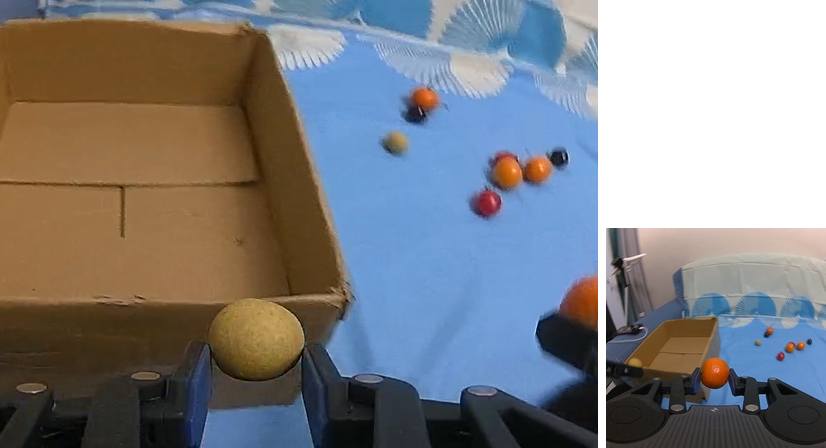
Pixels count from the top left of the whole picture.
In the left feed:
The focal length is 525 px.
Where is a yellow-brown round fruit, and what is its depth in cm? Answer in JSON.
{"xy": [256, 339], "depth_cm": 14.2}
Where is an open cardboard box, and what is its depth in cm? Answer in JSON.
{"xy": [105, 328], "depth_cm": 28.7}
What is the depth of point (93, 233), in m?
0.44
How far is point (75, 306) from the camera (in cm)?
26.9
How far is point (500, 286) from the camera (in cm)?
50.0
